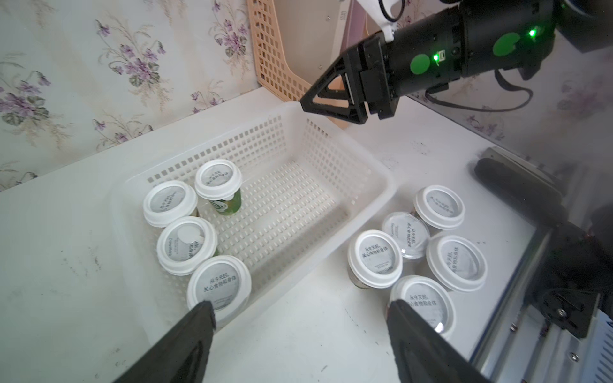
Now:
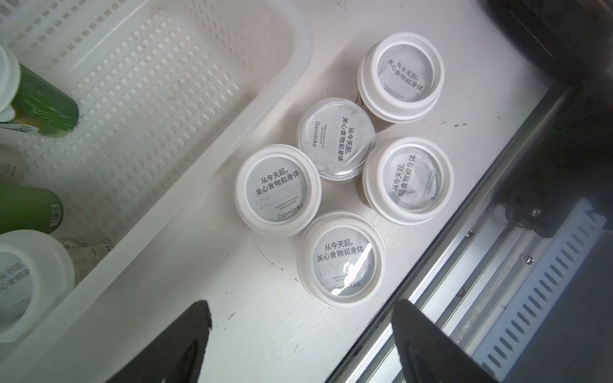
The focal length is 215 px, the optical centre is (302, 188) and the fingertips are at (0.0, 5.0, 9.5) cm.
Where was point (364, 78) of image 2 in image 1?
[419, 203]
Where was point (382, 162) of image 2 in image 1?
[439, 247]
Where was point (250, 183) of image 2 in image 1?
[360, 249]
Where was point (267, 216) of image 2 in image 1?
[371, 270]
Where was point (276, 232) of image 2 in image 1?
[377, 280]
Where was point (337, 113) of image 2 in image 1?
[404, 220]
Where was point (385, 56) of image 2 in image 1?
[428, 194]
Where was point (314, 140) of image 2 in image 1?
[392, 232]
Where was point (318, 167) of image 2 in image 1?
[399, 246]
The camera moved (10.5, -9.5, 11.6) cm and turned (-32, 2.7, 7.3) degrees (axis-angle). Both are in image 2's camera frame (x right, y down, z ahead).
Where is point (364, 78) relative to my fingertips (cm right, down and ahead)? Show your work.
In image 1: (419, 203)
Lens distortion: small
Without the rotation = (419, 203) rotated by (32, -2.7, -7.3) degrees = (415, 58)
Disparity in x = 415 - 364 = 51 px
Pixels from centre = 415 - 302 = 113 px
Depth = (focal length * move right - pixels from centre * move ahead) / disparity = (215 * 10.5 - 113 * 11.6) / 51 = (2257.5 - 1310.8) / 51 = 946.7 / 51 = 18.6 cm
Right of the camera: about 5.3 cm
Down from the camera: about -8.9 cm
Offset = (right, down, depth) - fingertips = (5.3, -8.9, 18.6) - (0.0, 5.0, 9.5) = (5.3, -13.9, 9.1) cm
Would closing now pinch that exact spot? no
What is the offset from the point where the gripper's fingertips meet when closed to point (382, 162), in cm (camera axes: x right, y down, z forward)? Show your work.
In image 1: (439, 247)
Lens distortion: small, but non-square pixels can throw off triangulation
Depth: about 17.3 cm
Right of the camera = (x - centre x) * depth / focal length = (382 - 302) * 17.3 / 215 = 6.4 cm
Down from the camera = (y - centre y) * depth / focal length = (162 - 188) * 17.3 / 215 = -2.1 cm
Offset = (right, down, depth) - fingertips = (6.4, -2.1, 17.3) - (0.0, 5.0, 9.5) = (6.4, -7.1, 7.8) cm
Would closing now pinch that exact spot? no
